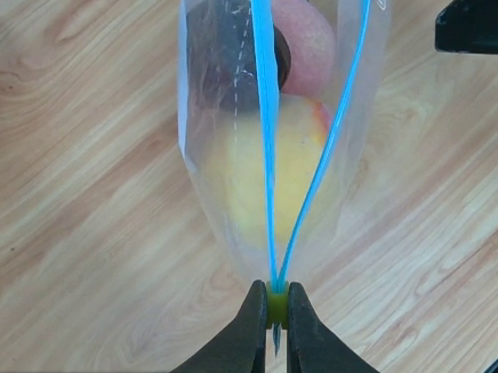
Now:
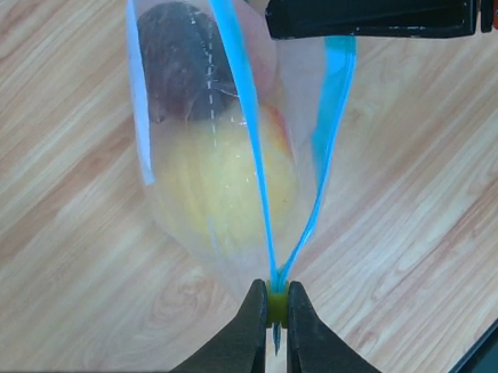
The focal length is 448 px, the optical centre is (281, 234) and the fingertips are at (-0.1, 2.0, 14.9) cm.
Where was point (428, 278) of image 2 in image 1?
[471, 278]
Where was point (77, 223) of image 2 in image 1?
[133, 202]
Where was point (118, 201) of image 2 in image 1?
[174, 184]
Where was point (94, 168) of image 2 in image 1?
[153, 150]
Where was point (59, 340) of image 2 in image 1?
[109, 317]
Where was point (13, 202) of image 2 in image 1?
[73, 178]
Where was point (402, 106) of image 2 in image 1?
[455, 107]
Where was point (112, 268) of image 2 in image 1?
[164, 250]
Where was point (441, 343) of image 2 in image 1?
[478, 344]
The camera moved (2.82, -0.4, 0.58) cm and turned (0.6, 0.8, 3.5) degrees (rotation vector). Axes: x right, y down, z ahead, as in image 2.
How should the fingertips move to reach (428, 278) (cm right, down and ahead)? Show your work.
In image 1: (471, 278)
Lens distortion: small
With the camera's turn undone = (471, 278) rotated by (-0.6, -0.8, -3.5) degrees = (466, 271)
Shift in x = 466 - 428 = 38 px
Pixels from centre = 466 - 281 = 185 px
Depth = (focal length * move right - pixels from centre * move ahead) / shift = (448 * 2.82 - 185 * 0.58) / 38 = (1263.36 - 107.3) / 38 = 1156.06 / 38 = 30.4 cm
Right of the camera = (x - centre x) * depth / focal length = (428 - 281) * 30.4 / 448 = 10.0 cm
Down from the camera = (y - centre y) * depth / focal length = (278 - 234) * 30.4 / 448 = 3.0 cm
Offset = (right, down, depth) - fingertips = (10.0, 3.0, 30.4) - (-0.1, 2.0, 14.9) = (10.1, 1.0, 15.5) cm
Is that point where the fingertips would close? no
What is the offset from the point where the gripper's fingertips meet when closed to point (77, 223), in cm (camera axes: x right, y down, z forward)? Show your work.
In image 1: (133, 202)
Lens distortion: small
With the camera's turn undone = (133, 202) rotated by (-0.6, -0.8, -3.5) degrees = (125, 216)
Shift in x = 125 - 77 = 48 px
Pixels from centre = 125 - 281 = -156 px
Depth = (focal length * move right - pixels from centre * move ahead) / shift = (448 * 2.82 - (-156) * 0.58) / 48 = (1263.36 - (-90.48)) / 48 = 1353.84 / 48 = 28.2 cm
Right of the camera ~ -13.0 cm
Down from the camera ~ -0.8 cm
Offset = (right, down, depth) - fingertips = (-13.0, -0.8, 28.2) - (-0.1, 2.0, 14.9) = (-12.9, -2.8, 13.3) cm
Is that point where the fingertips would close? no
